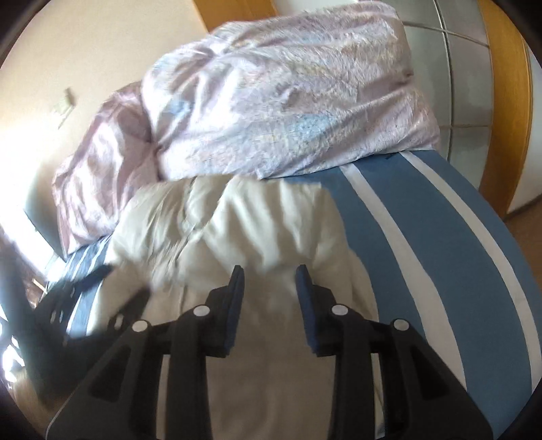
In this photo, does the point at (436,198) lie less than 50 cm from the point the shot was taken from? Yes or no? Yes
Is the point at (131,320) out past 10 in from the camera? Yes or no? No
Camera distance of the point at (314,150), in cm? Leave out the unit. 32.3
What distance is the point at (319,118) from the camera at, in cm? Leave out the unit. 29.1
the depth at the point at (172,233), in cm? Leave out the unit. 16.4
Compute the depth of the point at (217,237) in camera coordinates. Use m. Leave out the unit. 0.144
